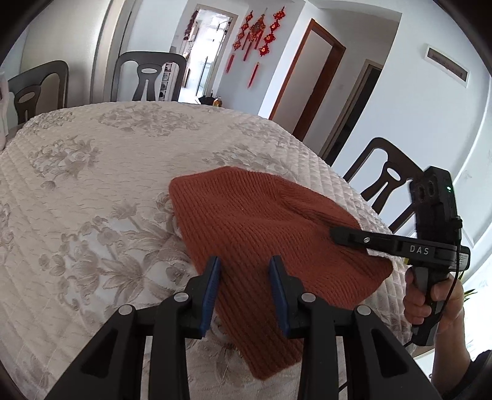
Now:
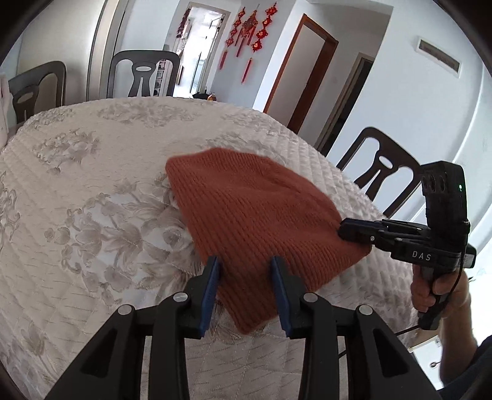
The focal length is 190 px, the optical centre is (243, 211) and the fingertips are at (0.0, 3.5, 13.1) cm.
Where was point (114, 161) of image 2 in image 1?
[113, 177]
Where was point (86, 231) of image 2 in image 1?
[83, 262]
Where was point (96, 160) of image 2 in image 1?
[93, 175]
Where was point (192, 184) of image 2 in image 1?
[199, 211]
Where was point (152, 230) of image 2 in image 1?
[154, 265]
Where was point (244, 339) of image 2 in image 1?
[254, 381]
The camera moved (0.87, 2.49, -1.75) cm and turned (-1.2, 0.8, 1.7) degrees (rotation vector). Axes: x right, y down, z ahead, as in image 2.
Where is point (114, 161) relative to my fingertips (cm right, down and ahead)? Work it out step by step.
Match in image 1: (113, 177)
Lens distortion: too large to triangulate
Estimated depth ≈ 20.0 cm
Right of the camera ≈ -16.7 cm
Down from the camera ≈ -6.5 cm
From the fingertips = (right, down, depth) - fingertips = (-16.7, -6.5, 20.0) - (0.0, 3.5, 13.1) = (-16.7, -10.0, 6.9) cm
Between the fingers? no
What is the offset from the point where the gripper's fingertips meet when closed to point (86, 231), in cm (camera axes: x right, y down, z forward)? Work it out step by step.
Match in image 1: (83, 262)
Lens distortion: too large to triangulate
Estimated depth ≈ 12.3 cm
Right of the camera ≈ -13.6 cm
Down from the camera ≈ 1.8 cm
From the fingertips = (right, down, depth) - fingertips = (-13.6, 1.8, 12.3) - (0.0, 3.5, 13.1) = (-13.6, -1.7, -0.8) cm
Between the fingers? no
